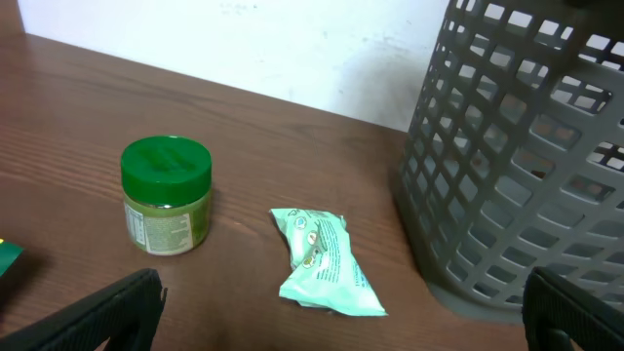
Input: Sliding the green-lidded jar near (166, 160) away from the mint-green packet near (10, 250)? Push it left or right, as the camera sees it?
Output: right
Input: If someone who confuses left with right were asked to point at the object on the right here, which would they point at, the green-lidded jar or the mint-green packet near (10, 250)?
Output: the mint-green packet
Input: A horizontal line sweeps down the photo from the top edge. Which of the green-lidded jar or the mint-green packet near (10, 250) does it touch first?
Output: the green-lidded jar
